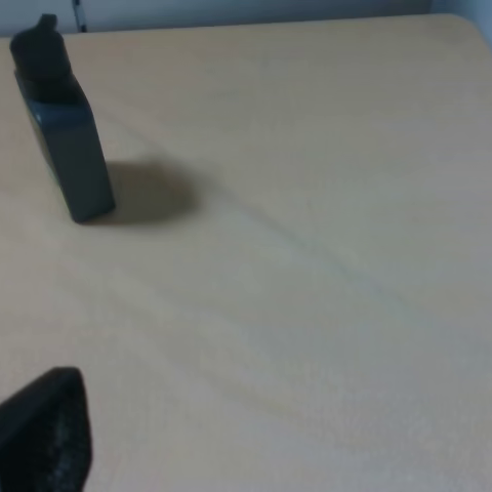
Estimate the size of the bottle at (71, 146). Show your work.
Real size ≈ 14.1 cm
Edge pixels: (29, 28), (97, 215)
Apparent size = sqrt((97 - 29)^2 + (215 - 28)^2) = 199 px
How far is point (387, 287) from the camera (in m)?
0.459
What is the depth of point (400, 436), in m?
0.390
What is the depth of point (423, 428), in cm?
39.4
